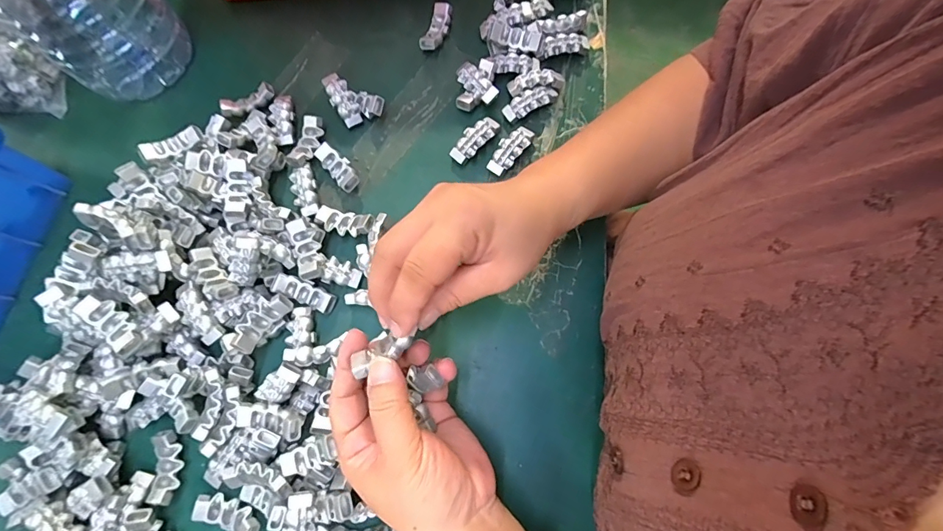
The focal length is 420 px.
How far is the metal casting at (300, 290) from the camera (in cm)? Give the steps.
Edge pixels: (272, 278), (333, 306)
True size ~ 5.2 cm
Size in pixels = sqrt((333 - 272)**2 + (306 - 278)**2) = 67 px
Depth = focal length * true size / size in pixels = 420 * 5.2 / 67 = 32.6 cm
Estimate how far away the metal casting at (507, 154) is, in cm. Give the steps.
Edge pixels: (527, 128), (491, 172)
True size ~ 4.7 cm
Size in pixels = sqrt((527 - 491)**2 + (172 - 128)**2) = 57 px
Depth = focal length * true size / size in pixels = 420 * 4.7 / 57 = 34.6 cm
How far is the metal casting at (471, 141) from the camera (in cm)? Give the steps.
Edge pixels: (452, 159), (493, 119)
True size ~ 4.8 cm
Size in pixels = sqrt((493 - 452)**2 + (159 - 119)**2) = 57 px
Depth = focal length * true size / size in pixels = 420 * 4.8 / 57 = 35.4 cm
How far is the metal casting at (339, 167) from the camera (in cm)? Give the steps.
Edge pixels: (319, 145), (355, 188)
True size ~ 4.7 cm
Size in pixels = sqrt((355 - 319)**2 + (188 - 145)**2) = 56 px
Depth = focal length * true size / size in pixels = 420 * 4.7 / 56 = 35.2 cm
